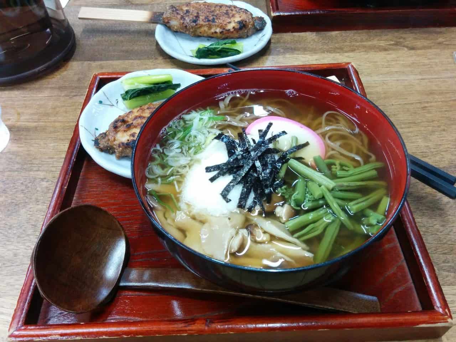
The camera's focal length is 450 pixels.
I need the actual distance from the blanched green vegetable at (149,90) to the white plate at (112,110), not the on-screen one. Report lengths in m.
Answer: roughly 0.040 m
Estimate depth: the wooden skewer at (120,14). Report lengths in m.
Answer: roughly 0.501 m
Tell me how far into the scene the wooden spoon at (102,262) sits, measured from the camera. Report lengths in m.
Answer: roughly 0.294 m
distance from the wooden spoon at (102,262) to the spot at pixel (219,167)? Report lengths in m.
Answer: roughly 0.102 m
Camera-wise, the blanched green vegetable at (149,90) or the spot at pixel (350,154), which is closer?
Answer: the spot at pixel (350,154)
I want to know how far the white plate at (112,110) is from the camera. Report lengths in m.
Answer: roughly 0.418 m
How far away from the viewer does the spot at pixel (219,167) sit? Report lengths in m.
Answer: roughly 0.322 m
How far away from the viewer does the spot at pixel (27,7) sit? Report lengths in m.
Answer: roughly 0.474 m
